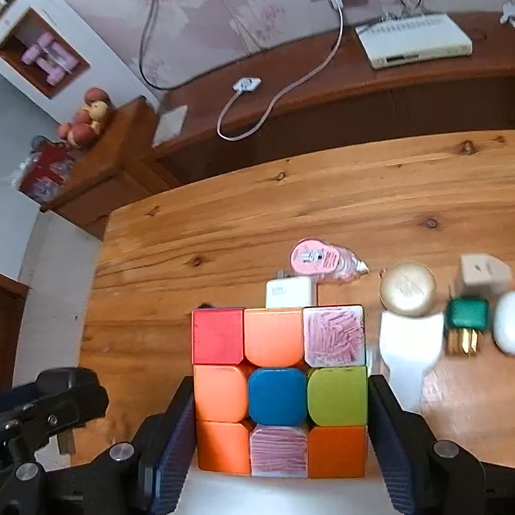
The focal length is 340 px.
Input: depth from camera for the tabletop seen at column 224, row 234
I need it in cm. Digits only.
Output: 40.6
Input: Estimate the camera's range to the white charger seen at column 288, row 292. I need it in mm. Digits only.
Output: 316
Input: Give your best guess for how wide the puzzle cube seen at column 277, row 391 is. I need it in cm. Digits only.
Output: 1.7
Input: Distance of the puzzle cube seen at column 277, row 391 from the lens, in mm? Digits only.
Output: 96
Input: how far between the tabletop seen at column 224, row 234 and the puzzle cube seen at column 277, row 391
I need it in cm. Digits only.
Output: 33.3
